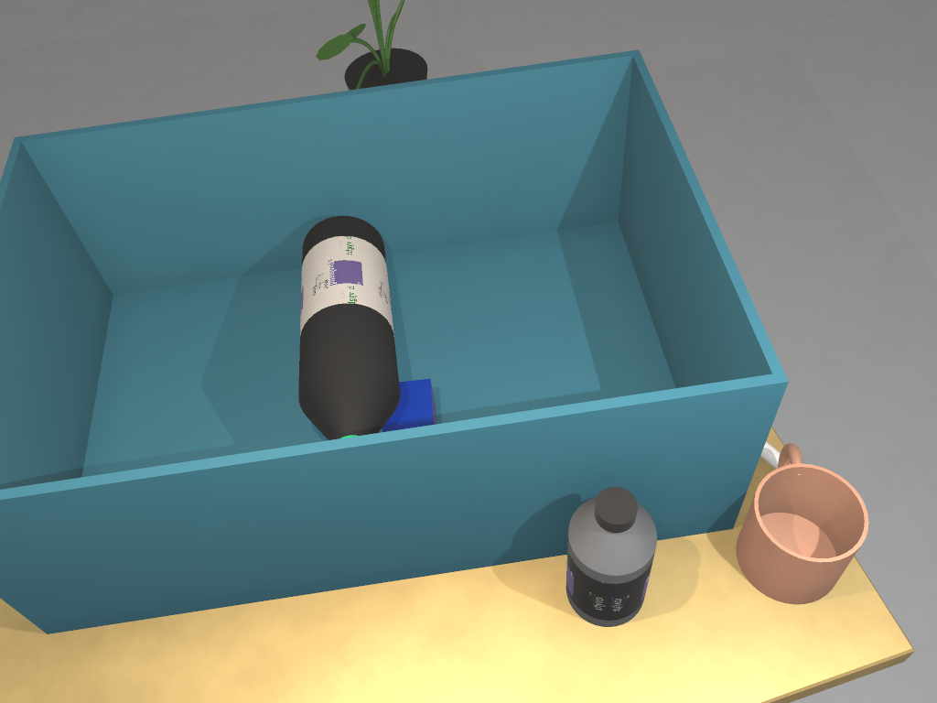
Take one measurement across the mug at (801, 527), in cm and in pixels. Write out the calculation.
Real size ≈ 11.5 cm
Endpoints: (760, 591), (836, 474)
Apparent size = sqrt((836 - 760)^2 + (591 - 474)^2) = 140 px
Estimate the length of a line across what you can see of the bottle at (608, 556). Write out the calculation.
Real size ≈ 6.3 cm
Endpoints: (567, 555), (653, 558)
Apparent size = sqrt((653 - 567)^2 + (558 - 555)^2) = 86 px
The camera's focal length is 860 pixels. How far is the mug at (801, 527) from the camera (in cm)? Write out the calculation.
Distance from the camera = focal length * real size / apparent size = 860 * 11.5 / 140 = 70.6 cm
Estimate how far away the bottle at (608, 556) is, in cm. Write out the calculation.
Distance from the camera = focal length * real size / apparent size = 860 * 6.3 / 86 = 63.0 cm
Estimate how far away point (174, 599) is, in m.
0.714
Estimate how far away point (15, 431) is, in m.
0.717
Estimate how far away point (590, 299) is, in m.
0.920
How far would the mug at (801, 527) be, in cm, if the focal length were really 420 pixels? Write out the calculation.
Distance from the camera = focal length * real size / apparent size = 420 * 11.5 / 140 = 34.5 cm
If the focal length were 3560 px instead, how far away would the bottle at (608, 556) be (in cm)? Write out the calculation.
Distance from the camera = focal length * real size / apparent size = 3560 * 6.3 / 86 = 260.8 cm
